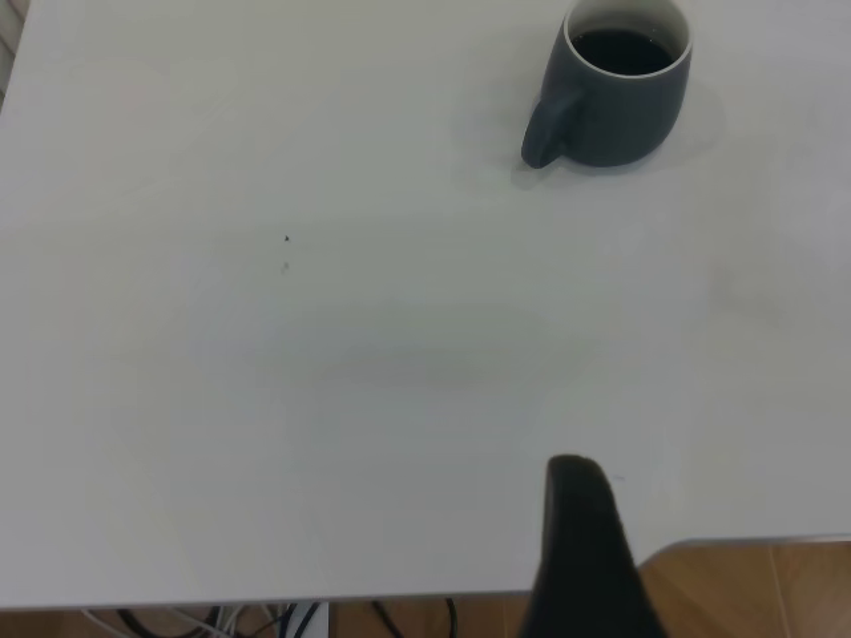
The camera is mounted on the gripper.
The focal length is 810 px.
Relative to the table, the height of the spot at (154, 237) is 0.0 cm.
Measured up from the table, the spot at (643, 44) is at 4.8 cm.
